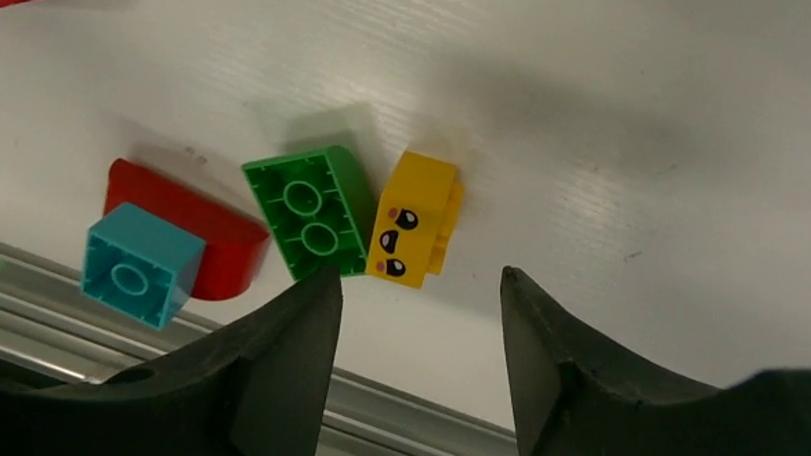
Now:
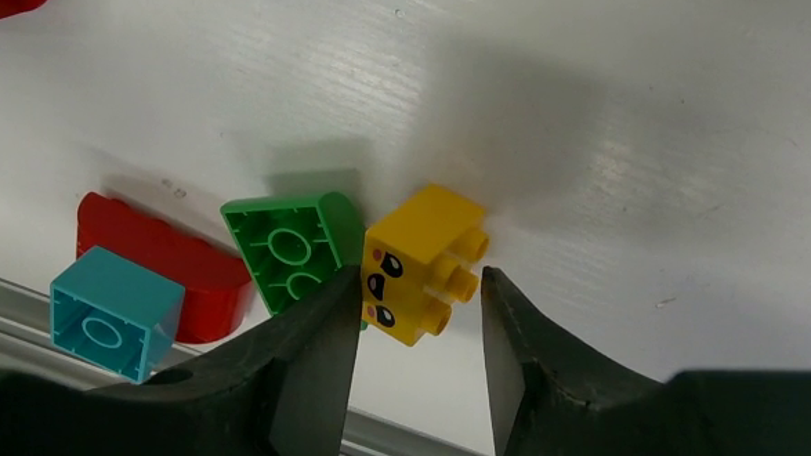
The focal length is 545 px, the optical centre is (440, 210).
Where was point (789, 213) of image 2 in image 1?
[736, 172]
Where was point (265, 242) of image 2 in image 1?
[281, 197]
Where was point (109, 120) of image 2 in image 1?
[141, 91]
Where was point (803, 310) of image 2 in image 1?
[752, 263]
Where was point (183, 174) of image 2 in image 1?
[205, 142]
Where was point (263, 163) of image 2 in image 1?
[279, 131]
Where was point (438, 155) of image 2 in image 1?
[436, 122]
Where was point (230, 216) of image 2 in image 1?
[250, 172]
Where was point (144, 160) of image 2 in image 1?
[170, 129]
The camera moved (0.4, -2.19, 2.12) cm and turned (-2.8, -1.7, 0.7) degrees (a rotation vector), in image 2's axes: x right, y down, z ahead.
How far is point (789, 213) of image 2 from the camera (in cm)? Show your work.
Match in image 1: (736, 172)
Lens distortion: small
Without the rotation = (736, 172) rotated by (2.8, 1.7, -0.7) degrees = (758, 140)
Shift in y = 140 - 213 = -73 px
Pixels from centre = 140 - 210 = -70 px
Depth = (focal length * move down - pixels from centre * move ahead) / shift = (545 * (-2.19) - (-70) * 2.12) / (-73) = (-1193.55 - (-148.4)) / (-73) = -1045.15 / (-73) = 14.3 cm
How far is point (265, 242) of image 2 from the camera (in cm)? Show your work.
Match in image 1: (281, 197)
Lens distortion: small
Without the rotation = (281, 197) rotated by (2.8, 1.7, -0.7) degrees = (298, 172)
Shift in y = 172 - 242 = -70 px
Pixels from centre = 172 - 210 = -38 px
Depth = (focal length * move down - pixels from centre * move ahead) / shift = (545 * (-2.19) - (-38) * 2.12) / (-70) = (-1193.55 - (-80.56)) / (-70) = -1112.99 / (-70) = 15.9 cm
